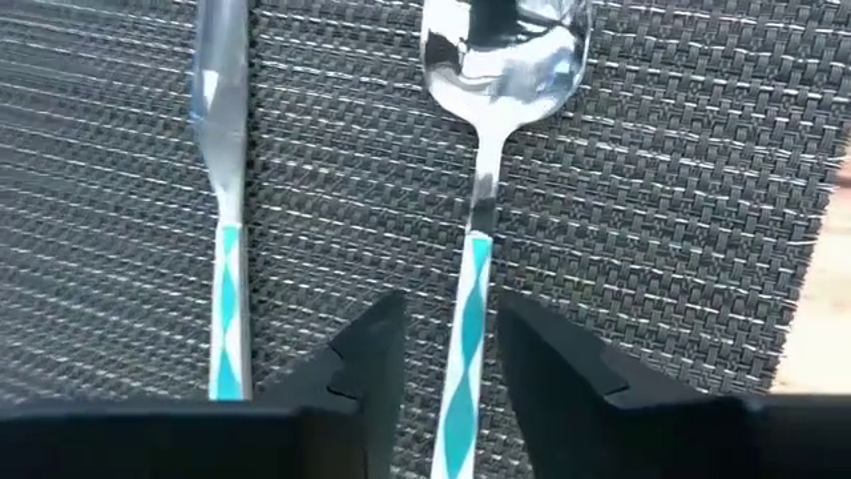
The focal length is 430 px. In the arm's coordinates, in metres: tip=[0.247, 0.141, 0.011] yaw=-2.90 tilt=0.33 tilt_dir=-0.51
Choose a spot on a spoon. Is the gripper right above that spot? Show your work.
Spoon: at (475, 200)
Spot straight below the gripper: (472, 295)
Error right in the image ≈ 0.000 m
Error up in the image ≈ 0.027 m
Image right, in the arm's axes = (cos(yaw), sin(yaw)) = (cos(-2.90), sin(-2.90)) = (-0.971, -0.239)
Image up, in the arm's axes = (-sin(yaw), cos(yaw)) = (0.239, -0.971)
Move = error right × image right + error up × image up = 0.000 × (-0.971, -0.239) + 0.027 × (0.239, -0.971) = (0.006, -0.026) m
Goal = tip + move = (0.247, 0.141) + (0.006, -0.026) = (0.253, 0.115) m
Length of the move = √(0.006² + (-0.026)²) = 0.027 m
Lined up (within 0.02 m)? 0.027 ≥ 0.02, so no
